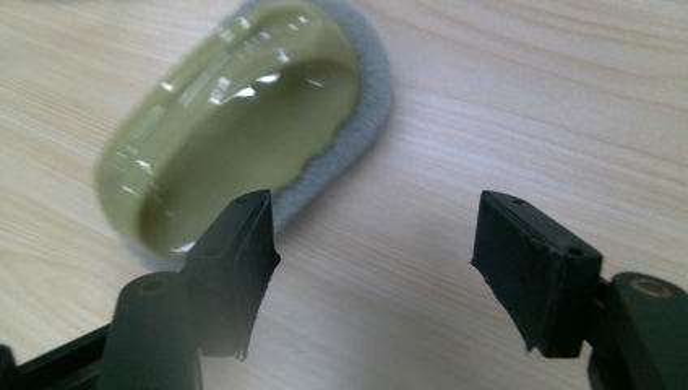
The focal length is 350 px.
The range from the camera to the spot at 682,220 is 13 centimeters.
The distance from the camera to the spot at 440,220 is 15 centimeters.
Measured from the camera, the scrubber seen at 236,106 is 12 centimeters away.
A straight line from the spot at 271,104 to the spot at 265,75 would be 1 centimeter long.
